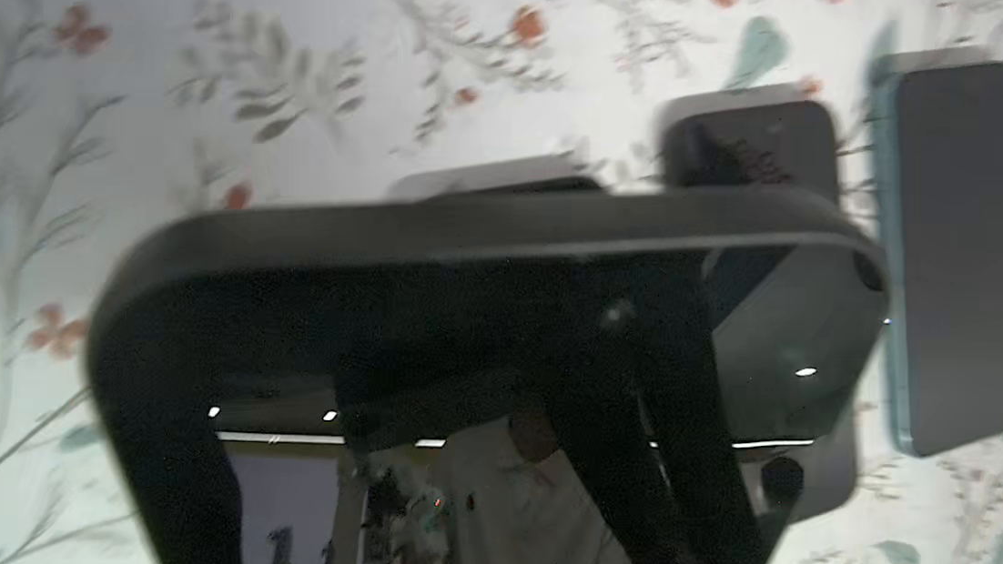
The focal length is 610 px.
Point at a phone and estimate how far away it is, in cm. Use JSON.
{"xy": [952, 144], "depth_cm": 24.5}
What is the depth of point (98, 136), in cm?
16.6
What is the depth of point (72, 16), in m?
0.16
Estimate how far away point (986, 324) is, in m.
0.26
